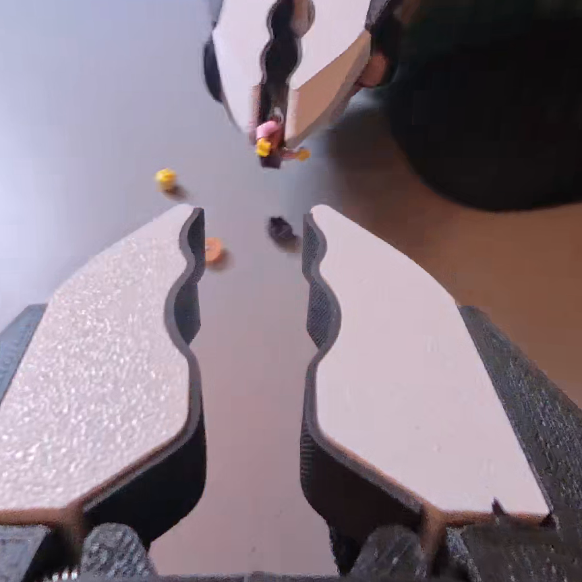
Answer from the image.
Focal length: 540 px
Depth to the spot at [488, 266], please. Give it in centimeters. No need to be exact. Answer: 30
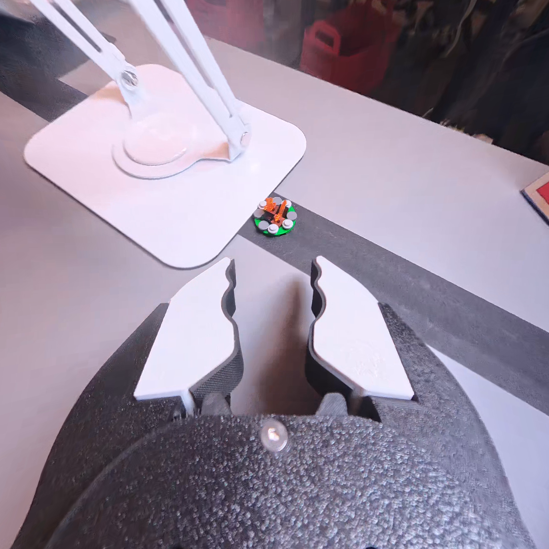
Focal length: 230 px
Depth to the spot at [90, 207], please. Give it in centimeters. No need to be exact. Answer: 19
